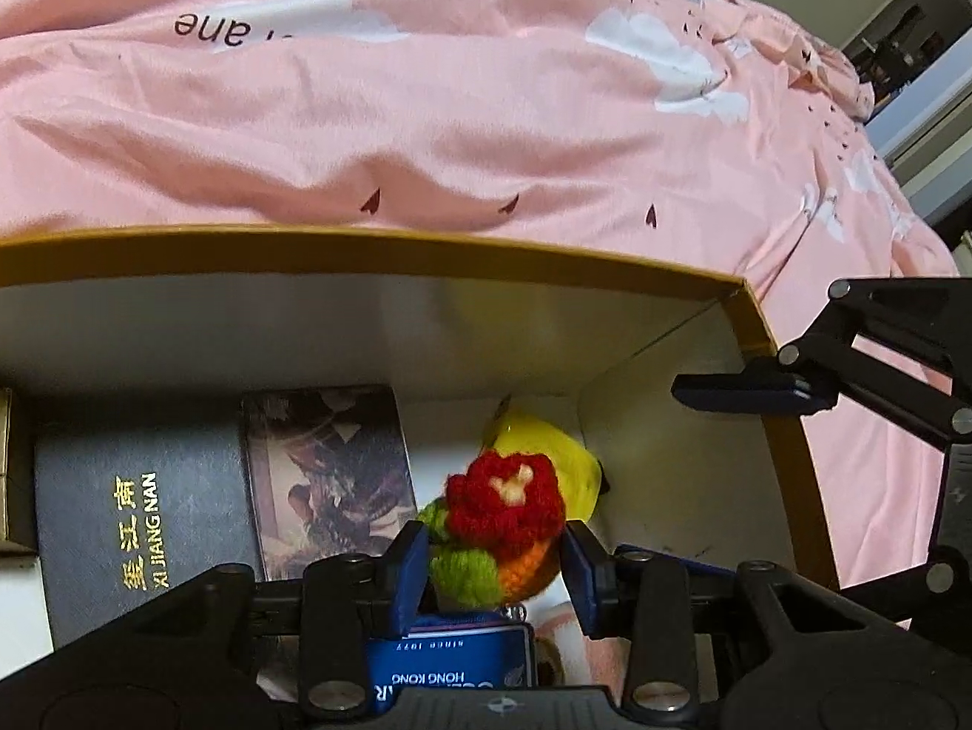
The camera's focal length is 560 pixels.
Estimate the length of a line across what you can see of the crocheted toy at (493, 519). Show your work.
True size ≈ 4.1 cm
Endpoints: (480, 454), (510, 602)
Size in pixels = sqrt((510 - 480)^2 + (602 - 454)^2) = 151 px
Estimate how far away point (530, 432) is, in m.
0.23
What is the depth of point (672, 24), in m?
0.48
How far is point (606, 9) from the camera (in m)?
0.40
